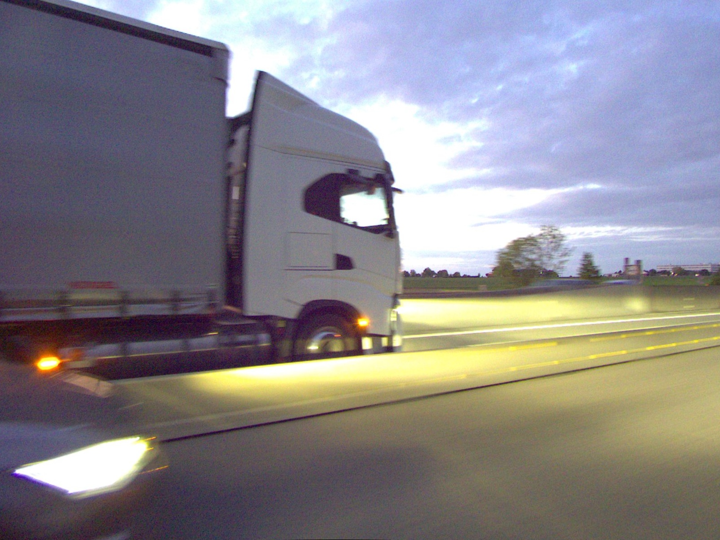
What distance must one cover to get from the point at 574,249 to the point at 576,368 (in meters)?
51.3

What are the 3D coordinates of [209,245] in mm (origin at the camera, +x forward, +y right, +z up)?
(5064, -1751, 276)

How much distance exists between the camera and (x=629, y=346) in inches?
324

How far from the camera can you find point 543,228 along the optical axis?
175ft

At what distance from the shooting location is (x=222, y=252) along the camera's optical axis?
509 centimetres

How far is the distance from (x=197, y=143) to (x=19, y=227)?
1.94m

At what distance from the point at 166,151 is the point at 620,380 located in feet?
22.2

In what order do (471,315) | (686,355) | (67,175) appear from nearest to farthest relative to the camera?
1. (67,175)
2. (686,355)
3. (471,315)

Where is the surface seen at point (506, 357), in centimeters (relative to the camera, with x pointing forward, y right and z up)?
(628, 204, -118)

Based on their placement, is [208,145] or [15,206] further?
[208,145]

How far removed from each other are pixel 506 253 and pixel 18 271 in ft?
166

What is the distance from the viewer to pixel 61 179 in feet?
13.9

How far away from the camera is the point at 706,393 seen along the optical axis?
19.7 feet

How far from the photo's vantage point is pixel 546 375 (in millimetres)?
6778

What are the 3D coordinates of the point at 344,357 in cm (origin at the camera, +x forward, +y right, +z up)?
(776, -28, -148)

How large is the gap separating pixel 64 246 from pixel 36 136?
106 centimetres

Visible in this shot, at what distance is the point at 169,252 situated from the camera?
4.81 m

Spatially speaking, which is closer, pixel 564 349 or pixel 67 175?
pixel 67 175

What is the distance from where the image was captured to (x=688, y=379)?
6828 millimetres

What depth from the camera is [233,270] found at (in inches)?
205

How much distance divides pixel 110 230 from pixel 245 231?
1463mm

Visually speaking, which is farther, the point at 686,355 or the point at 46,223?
the point at 686,355

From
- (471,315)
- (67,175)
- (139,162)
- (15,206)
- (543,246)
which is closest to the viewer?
(15,206)
